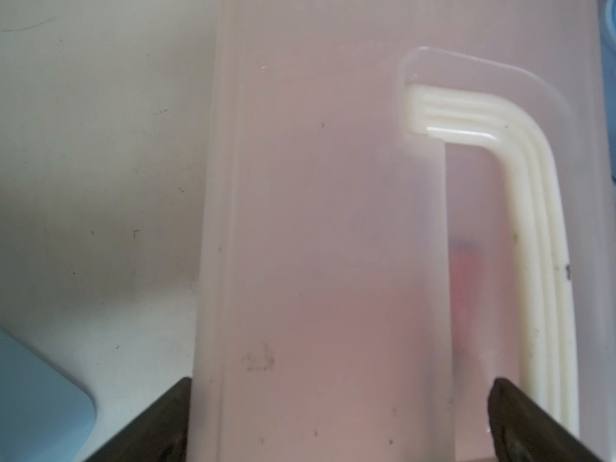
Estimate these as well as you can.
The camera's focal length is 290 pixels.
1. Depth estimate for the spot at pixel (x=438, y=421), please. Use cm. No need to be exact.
Roughly 9 centimeters from the viewpoint.
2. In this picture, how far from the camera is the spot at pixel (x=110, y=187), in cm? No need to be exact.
The camera is 23 centimeters from the spot at pixel (x=110, y=187).
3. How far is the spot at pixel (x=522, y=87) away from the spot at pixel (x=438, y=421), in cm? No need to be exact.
About 11 centimeters, straight-line.
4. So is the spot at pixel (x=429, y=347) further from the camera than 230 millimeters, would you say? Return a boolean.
false
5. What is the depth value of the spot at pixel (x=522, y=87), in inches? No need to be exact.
Close to 4 inches.
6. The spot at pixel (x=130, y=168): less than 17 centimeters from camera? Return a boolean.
false
